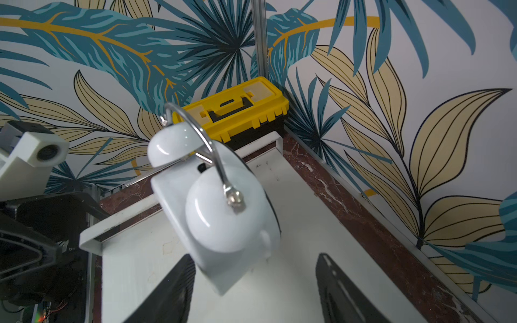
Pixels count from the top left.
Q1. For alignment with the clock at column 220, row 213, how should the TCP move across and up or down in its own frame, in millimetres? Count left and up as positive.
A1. (16, 30)

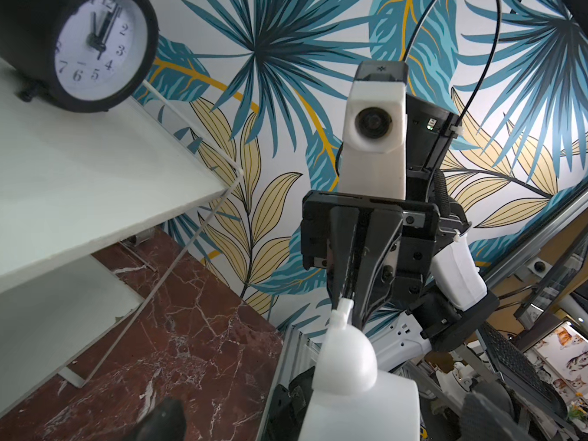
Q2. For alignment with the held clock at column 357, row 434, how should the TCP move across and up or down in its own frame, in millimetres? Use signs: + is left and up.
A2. (-12, -14)

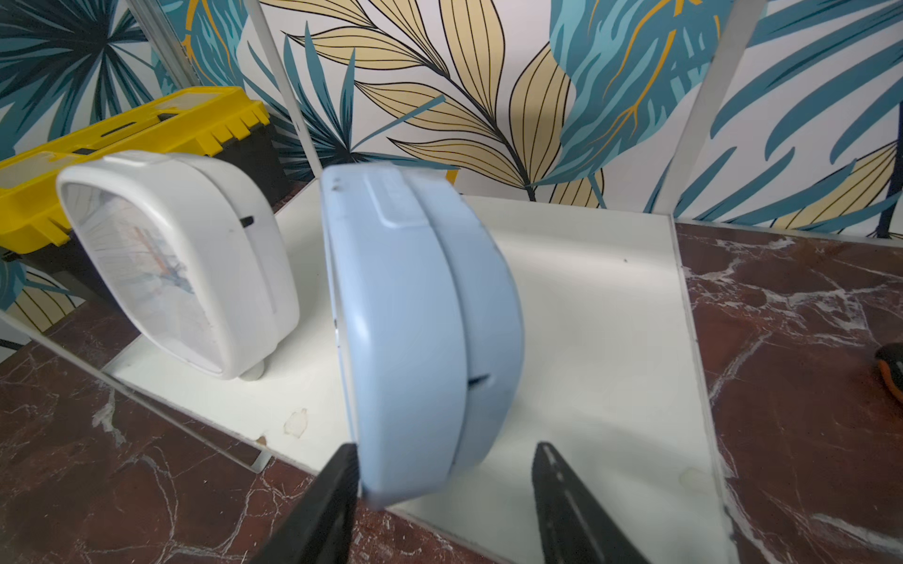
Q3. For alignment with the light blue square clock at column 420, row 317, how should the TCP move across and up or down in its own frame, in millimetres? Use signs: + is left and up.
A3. (6, 50)

